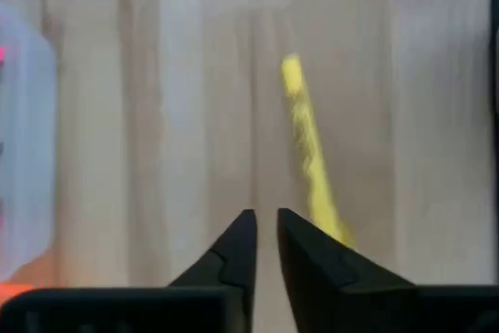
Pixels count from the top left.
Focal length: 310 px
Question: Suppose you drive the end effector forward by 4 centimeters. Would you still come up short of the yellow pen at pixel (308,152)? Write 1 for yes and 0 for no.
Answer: 1

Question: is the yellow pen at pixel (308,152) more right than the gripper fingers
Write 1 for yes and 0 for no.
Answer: 1

